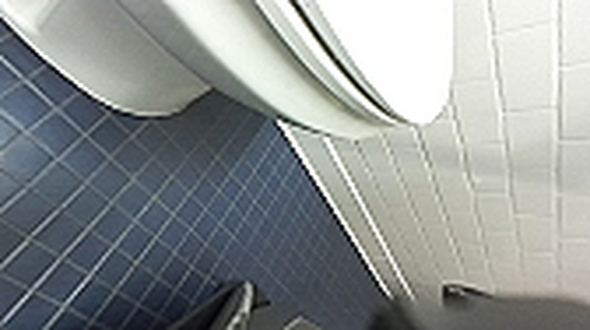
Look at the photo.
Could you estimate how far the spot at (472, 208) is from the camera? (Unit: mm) 783
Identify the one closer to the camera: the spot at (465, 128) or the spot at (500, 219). spot at (465, 128)
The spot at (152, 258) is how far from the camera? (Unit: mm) 563
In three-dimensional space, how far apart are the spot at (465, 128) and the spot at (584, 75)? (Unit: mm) 189
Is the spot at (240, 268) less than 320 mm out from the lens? no
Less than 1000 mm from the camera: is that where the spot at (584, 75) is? yes
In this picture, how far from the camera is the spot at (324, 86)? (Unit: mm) 250
